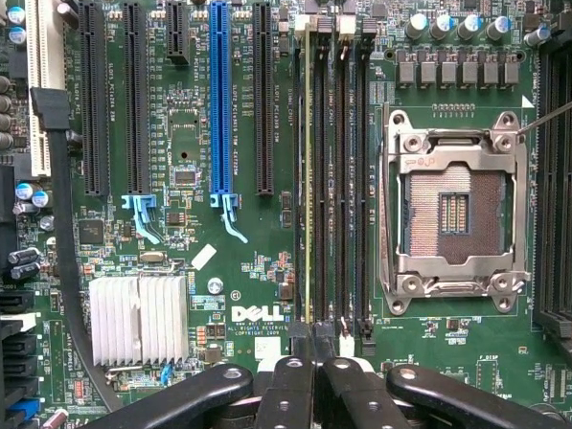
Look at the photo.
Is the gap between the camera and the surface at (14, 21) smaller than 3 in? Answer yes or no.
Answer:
no
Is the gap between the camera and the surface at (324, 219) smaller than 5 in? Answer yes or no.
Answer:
no
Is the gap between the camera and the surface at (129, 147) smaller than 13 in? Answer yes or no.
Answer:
yes
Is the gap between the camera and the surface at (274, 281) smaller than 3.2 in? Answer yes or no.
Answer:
no
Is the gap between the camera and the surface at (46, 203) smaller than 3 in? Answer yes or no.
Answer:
no
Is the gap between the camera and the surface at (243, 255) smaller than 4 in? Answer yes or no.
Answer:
no
